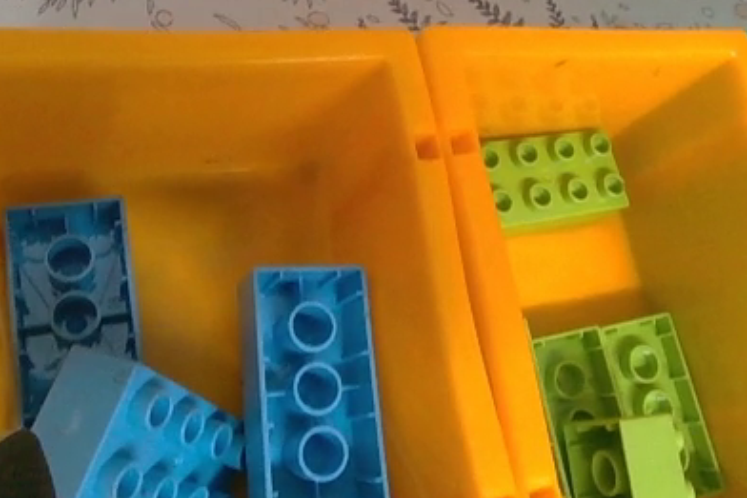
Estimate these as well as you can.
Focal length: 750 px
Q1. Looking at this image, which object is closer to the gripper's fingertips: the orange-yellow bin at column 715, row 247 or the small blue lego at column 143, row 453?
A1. The small blue lego

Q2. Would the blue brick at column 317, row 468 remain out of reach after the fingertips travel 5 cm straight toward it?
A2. Yes

